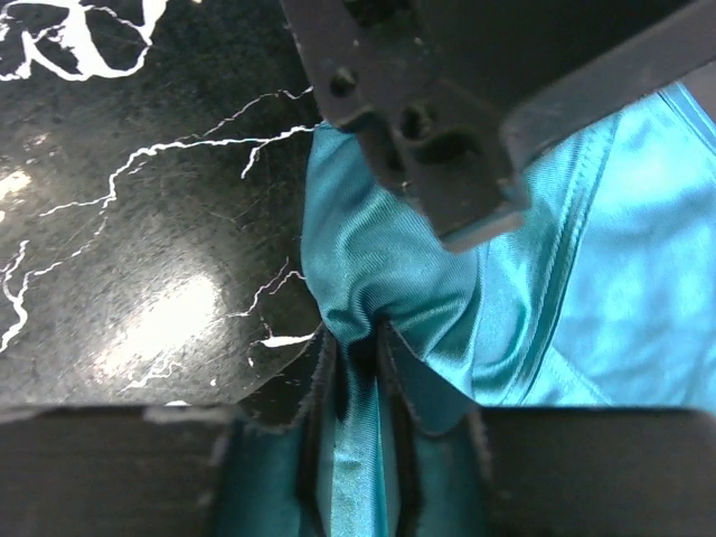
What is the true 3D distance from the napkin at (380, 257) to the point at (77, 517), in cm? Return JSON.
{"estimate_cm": 11}
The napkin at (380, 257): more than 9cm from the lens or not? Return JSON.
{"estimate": true}
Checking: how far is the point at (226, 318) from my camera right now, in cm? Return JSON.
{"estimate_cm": 14}
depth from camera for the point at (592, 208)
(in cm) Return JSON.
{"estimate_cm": 16}
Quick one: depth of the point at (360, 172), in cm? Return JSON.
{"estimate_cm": 13}
